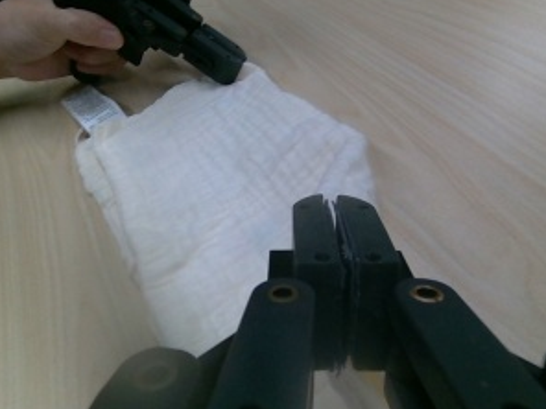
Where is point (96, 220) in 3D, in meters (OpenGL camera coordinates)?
(-0.105, -0.009, -0.246)

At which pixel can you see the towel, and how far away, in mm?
(218,185), 233 mm

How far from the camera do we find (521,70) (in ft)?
0.781

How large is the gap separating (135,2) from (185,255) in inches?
7.24

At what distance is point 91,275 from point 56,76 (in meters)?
0.202

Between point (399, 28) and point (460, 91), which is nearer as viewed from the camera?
point (460, 91)

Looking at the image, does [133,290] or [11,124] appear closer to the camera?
[133,290]

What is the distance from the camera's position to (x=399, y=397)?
0.068 m

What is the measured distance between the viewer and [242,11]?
386 millimetres

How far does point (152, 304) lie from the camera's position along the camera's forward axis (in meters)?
0.197

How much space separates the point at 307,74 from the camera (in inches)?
11.45

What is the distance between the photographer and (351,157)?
0.211 meters

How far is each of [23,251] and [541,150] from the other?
0.295 metres

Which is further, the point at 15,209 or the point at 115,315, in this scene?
the point at 15,209

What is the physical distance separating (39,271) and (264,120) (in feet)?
0.514

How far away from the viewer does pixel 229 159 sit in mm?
244

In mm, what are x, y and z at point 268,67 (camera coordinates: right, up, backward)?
(-3, 106, -309)

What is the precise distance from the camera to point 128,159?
27.2 centimetres
